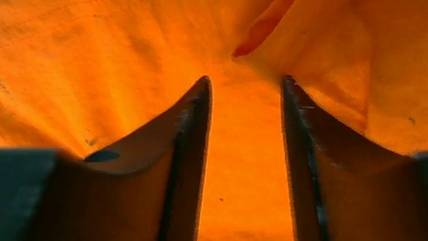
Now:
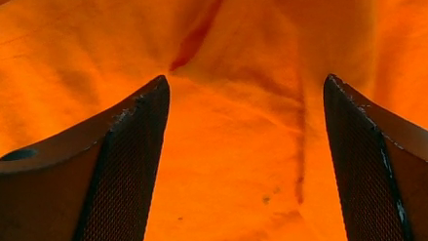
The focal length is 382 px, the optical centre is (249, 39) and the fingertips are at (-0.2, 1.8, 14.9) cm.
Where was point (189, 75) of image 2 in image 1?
[250, 66]
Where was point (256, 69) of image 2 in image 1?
[321, 71]
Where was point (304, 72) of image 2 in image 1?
[373, 85]
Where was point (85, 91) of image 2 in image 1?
[151, 59]
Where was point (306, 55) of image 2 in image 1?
[379, 66]
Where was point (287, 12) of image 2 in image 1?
[365, 18]
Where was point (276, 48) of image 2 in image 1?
[346, 54]
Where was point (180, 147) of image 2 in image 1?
[232, 132]
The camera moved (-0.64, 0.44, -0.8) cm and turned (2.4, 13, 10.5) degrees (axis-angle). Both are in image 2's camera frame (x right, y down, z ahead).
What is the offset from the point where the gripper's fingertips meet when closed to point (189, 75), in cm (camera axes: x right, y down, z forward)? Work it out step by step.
Same point in image 1: (250, 66)
Lens distortion: small
Corrected for the turn = (250, 66) rotated by (-2.4, -13, -10.5) degrees = (169, 90)
Shift in x = 169 - 189 = -20 px
Pixels from centre = 169 - 249 = -80 px
Depth = (focal length * move right - pixels from centre * move ahead) / shift = (382 * (-0.64) - (-80) * (-0.8)) / (-20) = (-244.48 - 64) / (-20) = -308.48 / (-20) = 15.4 cm
Right of the camera = (x - centre x) * depth / focal length = (189 - 249) * 15.4 / 382 = -2.4 cm
Down from the camera = (y - centre y) * depth / focal length = (75 - 39) * 15.4 / 382 = 1.5 cm
Offset = (right, down, depth) - fingertips = (-2.4, 1.5, 15.4) - (-0.2, 1.8, 14.9) = (-2.2, -0.3, 0.5) cm
Would closing now pinch that exact spot? maybe
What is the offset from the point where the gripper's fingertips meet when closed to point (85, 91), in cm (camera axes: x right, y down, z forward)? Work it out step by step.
Same point in image 1: (151, 59)
Lens distortion: small
Corrected for the turn = (151, 59) rotated by (-2.4, -13, -10.5) degrees = (59, 105)
Shift in x = 59 - 85 = -26 px
Pixels from centre = 59 - 249 = -190 px
Depth = (focal length * move right - pixels from centre * move ahead) / shift = (382 * (-0.64) - (-190) * (-0.8)) / (-26) = (-244.48 - 152) / (-26) = -396.48 / (-26) = 15.2 cm
Right of the camera = (x - centre x) * depth / focal length = (85 - 249) * 15.2 / 382 = -6.5 cm
Down from the camera = (y - centre y) * depth / focal length = (91 - 39) * 15.2 / 382 = 2.1 cm
Offset = (right, down, depth) - fingertips = (-6.5, 2.1, 15.2) - (-0.2, 1.8, 14.9) = (-6.3, 0.3, 0.3) cm
Would closing now pinch that exact spot? no
